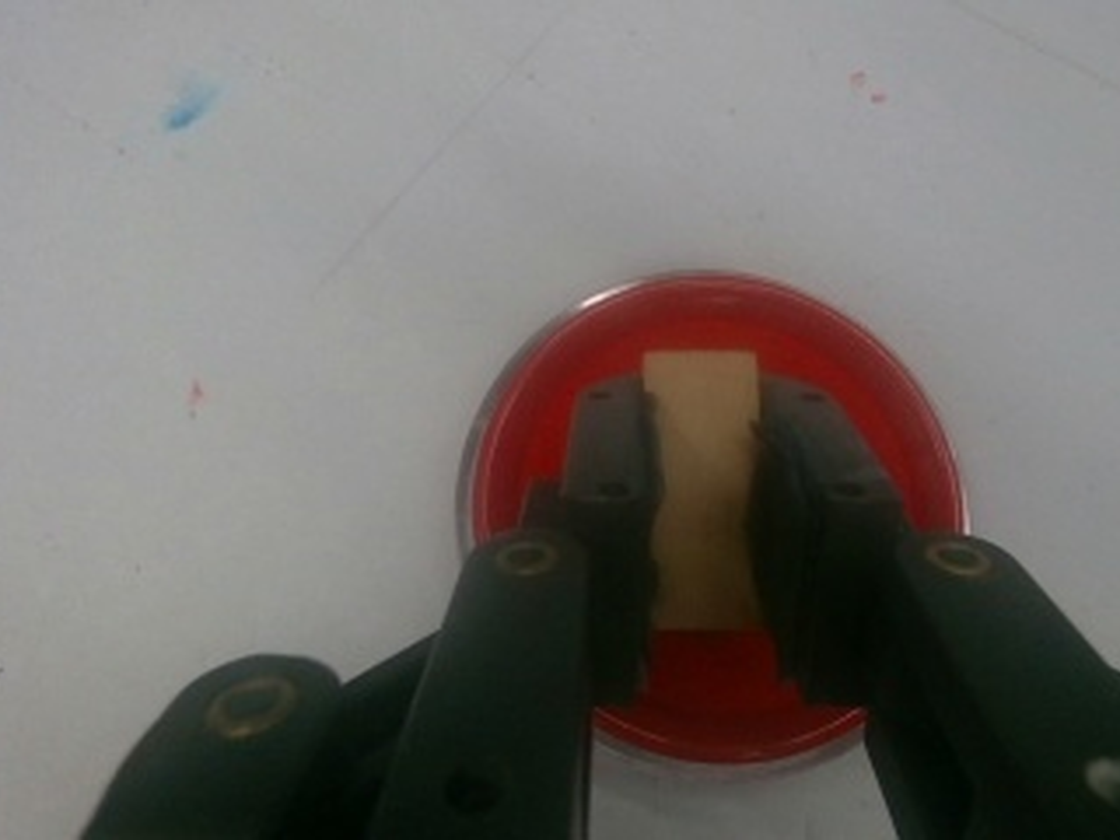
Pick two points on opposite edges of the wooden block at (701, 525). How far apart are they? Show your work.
Real size: about 3.4 cm
Edges: (701, 351), (701, 628)
Size in the image = 628 - 351 = 277 px
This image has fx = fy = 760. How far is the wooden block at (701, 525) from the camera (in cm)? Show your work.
Distance = focal length * real size / size in the image = 760 * 3.4 / 277 = 9.3 cm
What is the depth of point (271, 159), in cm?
14.6
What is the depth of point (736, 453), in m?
0.094
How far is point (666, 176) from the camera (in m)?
0.151
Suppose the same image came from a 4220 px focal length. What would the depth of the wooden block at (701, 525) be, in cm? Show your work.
Distance = focal length * real size / size in the image = 4220 * 3.4 / 277 = 51.8 cm
